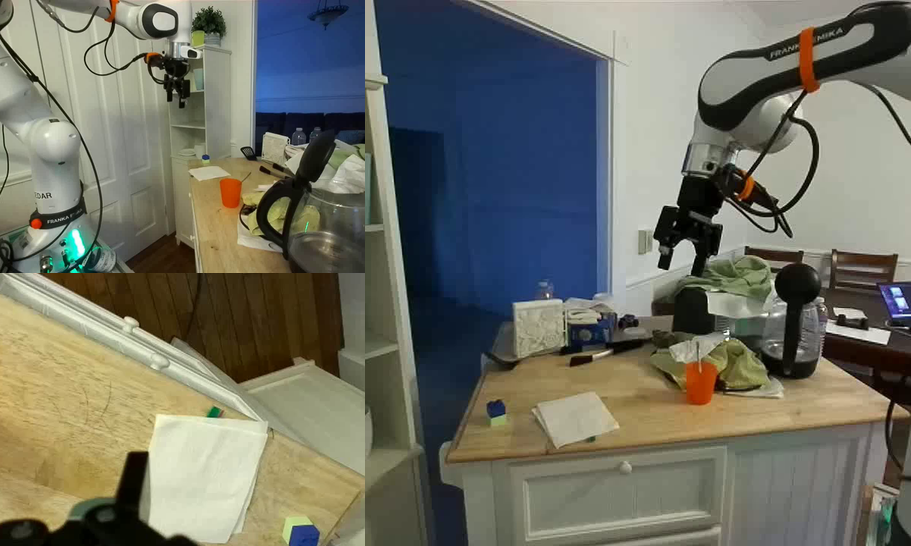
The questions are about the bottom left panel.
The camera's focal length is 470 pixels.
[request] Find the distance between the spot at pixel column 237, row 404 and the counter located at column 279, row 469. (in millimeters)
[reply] ~103 mm
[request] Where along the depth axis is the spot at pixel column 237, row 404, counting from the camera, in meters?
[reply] ~0.594 m
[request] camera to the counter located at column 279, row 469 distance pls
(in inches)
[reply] ~24.0 in
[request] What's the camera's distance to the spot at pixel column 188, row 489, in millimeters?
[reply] ~578 mm
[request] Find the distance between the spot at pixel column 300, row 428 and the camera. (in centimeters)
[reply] ~120.2 cm
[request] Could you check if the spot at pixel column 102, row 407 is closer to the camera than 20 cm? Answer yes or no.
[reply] No
